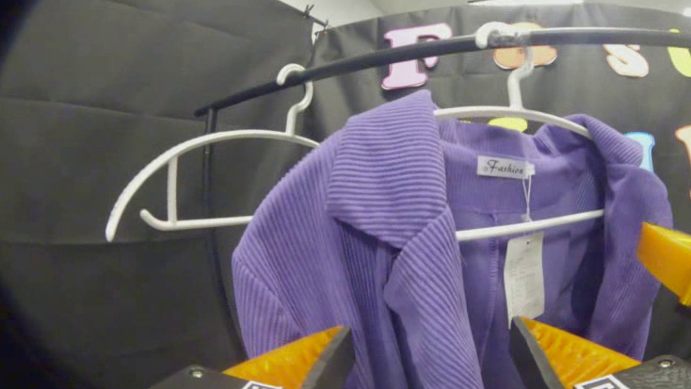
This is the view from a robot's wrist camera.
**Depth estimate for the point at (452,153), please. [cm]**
20 cm

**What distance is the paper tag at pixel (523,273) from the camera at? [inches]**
8 in

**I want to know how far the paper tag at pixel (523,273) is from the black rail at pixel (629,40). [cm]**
26 cm

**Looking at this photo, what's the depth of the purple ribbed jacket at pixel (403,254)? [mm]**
146 mm

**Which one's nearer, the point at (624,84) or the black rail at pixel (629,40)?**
The black rail at pixel (629,40)

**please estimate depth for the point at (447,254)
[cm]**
14 cm

